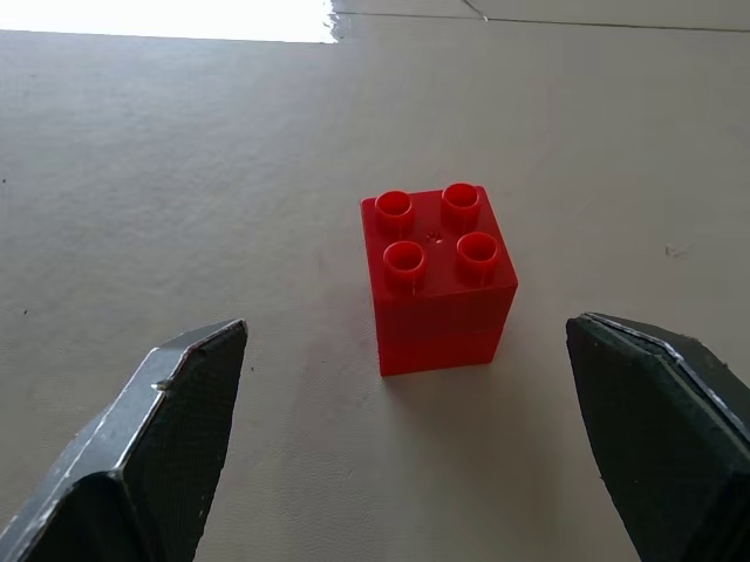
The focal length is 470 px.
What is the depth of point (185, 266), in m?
0.151
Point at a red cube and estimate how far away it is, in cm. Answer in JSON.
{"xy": [443, 281], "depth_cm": 10.4}
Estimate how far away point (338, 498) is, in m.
0.110
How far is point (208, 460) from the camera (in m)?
0.076
